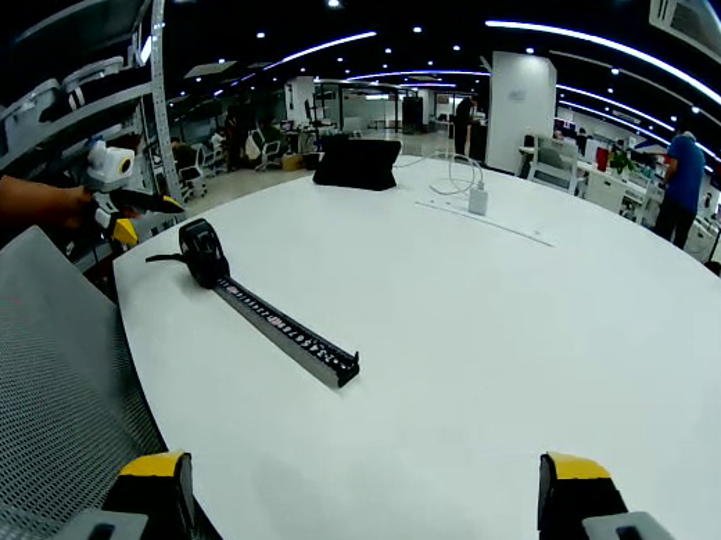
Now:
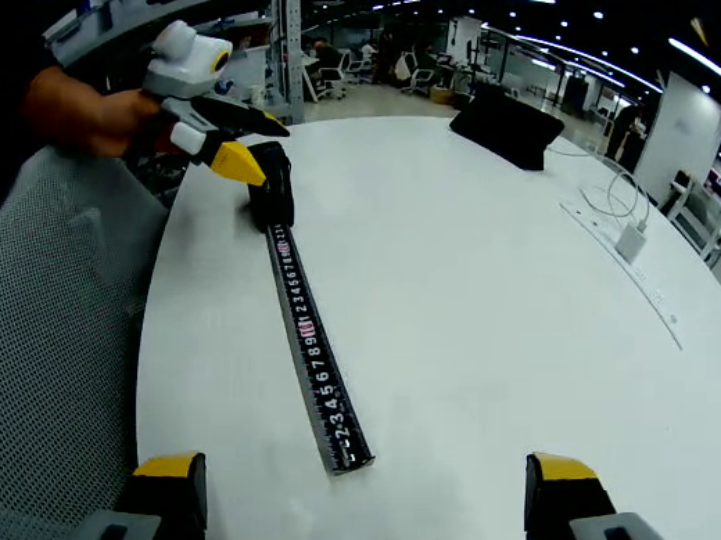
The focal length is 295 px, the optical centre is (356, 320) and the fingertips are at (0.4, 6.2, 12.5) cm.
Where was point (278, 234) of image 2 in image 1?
[223, 284]
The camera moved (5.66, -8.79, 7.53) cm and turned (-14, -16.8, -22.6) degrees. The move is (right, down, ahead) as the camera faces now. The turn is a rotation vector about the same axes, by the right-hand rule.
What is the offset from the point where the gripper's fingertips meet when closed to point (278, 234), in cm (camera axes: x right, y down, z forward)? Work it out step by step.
Match in image 1: (223, 284)
Lens distortion: too large to triangulate
Depth: about 27.6 cm
Right of the camera: about -7.8 cm
Down from the camera: about -8.5 cm
From the fingertips = (right, down, depth) - fingertips = (-7.8, -8.5, 27.6) - (0.4, 6.2, 12.5) = (-8.2, -14.7, 15.1) cm
Would closing now pinch that exact spot? no
